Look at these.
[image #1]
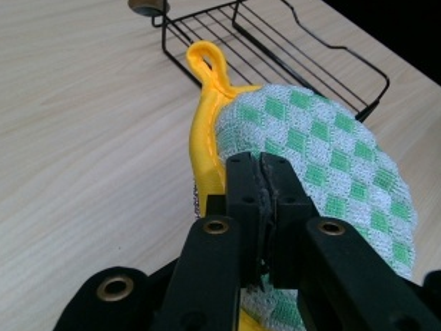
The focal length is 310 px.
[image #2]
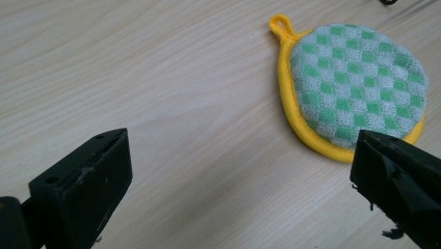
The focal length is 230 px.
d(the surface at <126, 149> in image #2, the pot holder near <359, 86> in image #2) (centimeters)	16.5
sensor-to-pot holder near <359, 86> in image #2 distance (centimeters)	16.7
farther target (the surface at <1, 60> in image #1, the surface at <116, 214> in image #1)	surface at <1, 60> in image #1
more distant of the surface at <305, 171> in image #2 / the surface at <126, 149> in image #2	surface at <305, 171> in image #2
